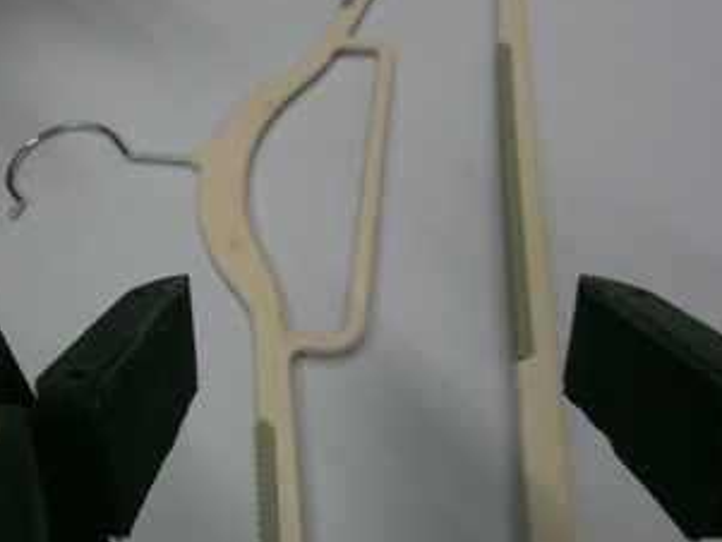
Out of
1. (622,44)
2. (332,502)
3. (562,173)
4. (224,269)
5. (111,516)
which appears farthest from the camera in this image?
(622,44)

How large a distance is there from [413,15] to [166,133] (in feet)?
0.43

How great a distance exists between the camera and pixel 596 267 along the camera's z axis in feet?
0.59

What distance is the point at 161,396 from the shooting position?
0.265ft

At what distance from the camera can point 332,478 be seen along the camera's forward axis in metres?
0.14

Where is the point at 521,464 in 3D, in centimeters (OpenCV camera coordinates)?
(4.4, 5.4, 14.7)

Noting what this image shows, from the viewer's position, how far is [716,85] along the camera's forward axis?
0.735 feet

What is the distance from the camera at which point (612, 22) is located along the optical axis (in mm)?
248

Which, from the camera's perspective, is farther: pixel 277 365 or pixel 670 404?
pixel 277 365

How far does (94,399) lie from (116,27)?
256mm

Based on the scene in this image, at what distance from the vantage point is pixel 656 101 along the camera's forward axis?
0.22 metres

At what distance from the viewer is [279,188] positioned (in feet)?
0.65

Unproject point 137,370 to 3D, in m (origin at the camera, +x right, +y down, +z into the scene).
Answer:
(-0.031, 0.014, 0.072)

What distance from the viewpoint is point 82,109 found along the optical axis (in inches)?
8.85

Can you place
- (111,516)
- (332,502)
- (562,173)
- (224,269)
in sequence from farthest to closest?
(562,173) > (224,269) > (332,502) > (111,516)

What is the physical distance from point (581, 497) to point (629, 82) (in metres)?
0.17

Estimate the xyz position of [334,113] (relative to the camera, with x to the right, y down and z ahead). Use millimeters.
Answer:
(-11, -66, 220)

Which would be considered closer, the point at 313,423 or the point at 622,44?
the point at 313,423

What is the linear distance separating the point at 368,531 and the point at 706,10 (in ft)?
0.89

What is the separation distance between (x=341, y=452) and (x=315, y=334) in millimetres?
37

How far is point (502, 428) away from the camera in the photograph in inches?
5.97

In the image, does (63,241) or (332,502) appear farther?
(63,241)

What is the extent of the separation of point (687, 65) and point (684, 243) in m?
0.10
